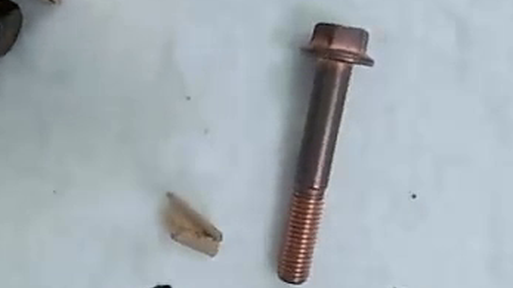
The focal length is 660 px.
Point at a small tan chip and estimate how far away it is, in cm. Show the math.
Pixel: (192, 225)
Edges: (164, 206), (216, 253)
Span in the image = √((216 − 164)² + (253 − 206)²) = 70 px
True span ≈ 2.1 cm
Distance from the camera = focal length × true span / span in the image = 660 × 2.1 / 70 = 19.8 cm
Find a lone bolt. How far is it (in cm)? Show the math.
Pixel: (323, 148)
Edges: (313, 257), (341, 24)
Span in the image = √((341 − 313)² + (257 − 24)²) = 235 px
True span ≈ 6.7 cm
Distance from the camera = focal length × true span / span in the image = 660 × 6.7 / 235 = 18.8 cm
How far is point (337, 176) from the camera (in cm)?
19.9
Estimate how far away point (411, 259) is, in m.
0.203
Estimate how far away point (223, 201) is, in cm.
19.8
